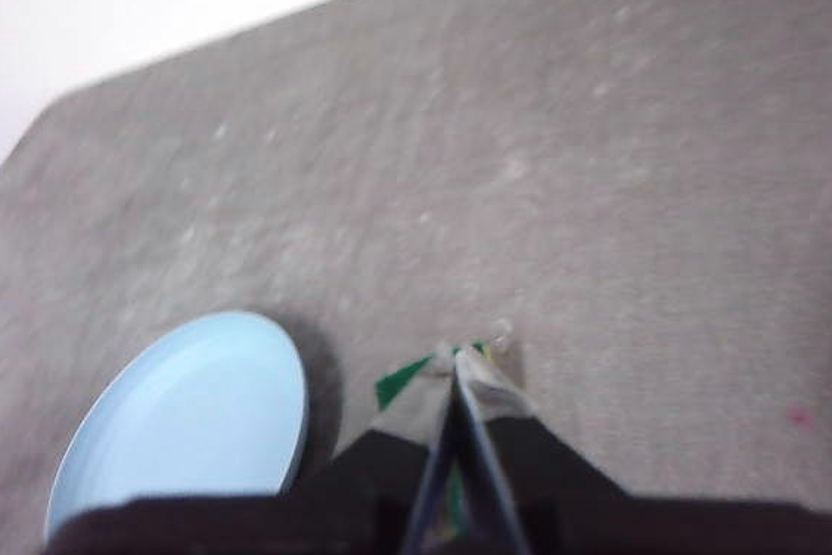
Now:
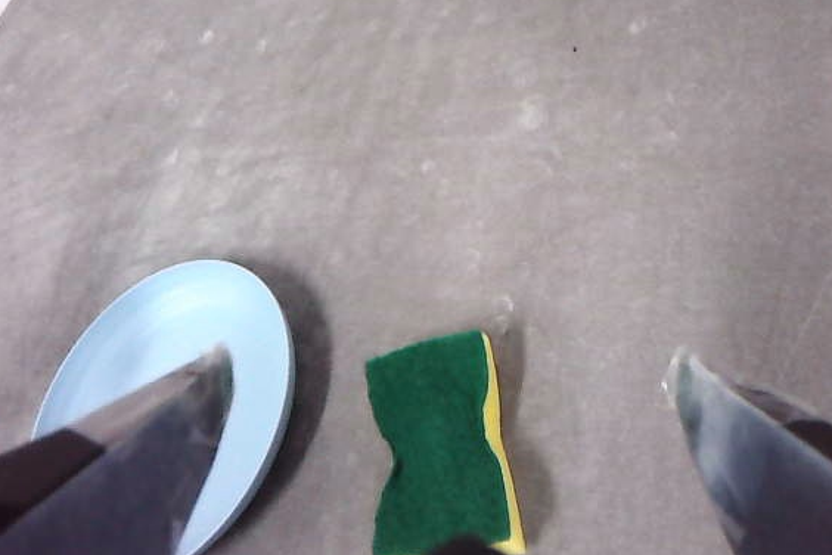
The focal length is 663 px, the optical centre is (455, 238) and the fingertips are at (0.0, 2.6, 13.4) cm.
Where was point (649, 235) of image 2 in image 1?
[628, 254]
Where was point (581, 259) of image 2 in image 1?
[570, 280]
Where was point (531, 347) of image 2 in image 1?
[530, 361]
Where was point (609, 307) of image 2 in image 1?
[598, 319]
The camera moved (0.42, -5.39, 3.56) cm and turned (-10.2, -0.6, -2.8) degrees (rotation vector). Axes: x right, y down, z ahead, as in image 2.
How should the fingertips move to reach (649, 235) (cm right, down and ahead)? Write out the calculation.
Same point in image 1: (628, 254)
Lens distortion: small
Without the rotation = (628, 254) rotated by (10.2, 0.6, 2.8) degrees = (639, 144)
Parallax in y = 144 − 235 = -91 px
Pixels from centre = 144 − 238 = -94 px
Depth = (focal length × move down − pixels from centre × move ahead) / parallax = (663 × (-5.39) − (-94) × 3.56) / (-91) = (-3573.57 − (-334.64)) / (-91) = -3238.93 / (-91) = 35.6 cm
Right of the camera = (x − centre x) × depth / focal length = (649 − 455) × 35.6 / 663 = 10.4 cm
Down from the camera = (y − centre y) × depth / focal length = (235 − 238) × 35.6 / 663 = -0.2 cm
From the fingertips = (right, down, depth) − fingertips = (10.4, -0.2, 35.6) − (0.0, 2.6, 13.4) = (10.4, -2.8, 22.2) cm
Between the fingers? no
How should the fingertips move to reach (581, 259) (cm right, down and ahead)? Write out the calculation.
Same point in image 1: (570, 280)
Lens distortion: small
Without the rotation = (570, 280) rotated by (10.2, 0.6, 2.8) degrees = (578, 167)
Parallax in y = 167 − 259 = -92 px
Pixels from centre = 167 − 238 = -71 px
Depth = (focal length × move down − pixels from centre × move ahead) / parallax = (663 × (-5.39) − (-71) × 3.56) / (-92) = (-3573.57 − (-252.76)) / (-92) = -3320.81 / (-92) = 36.1 cm
Right of the camera = (x − centre x) × depth / focal length = (581 − 455) × 36.1 / 663 = 6.9 cm
Down from the camera = (y − centre y) × depth / focal length = (259 − 238) × 36.1 / 663 = 1.1 cm
From the fingertips = (right, down, depth) − fingertips = (6.9, 1.1, 36.1) − (0.0, 2.6, 13.4) = (6.9, -1.5, 22.7) cm
Between the fingers? no
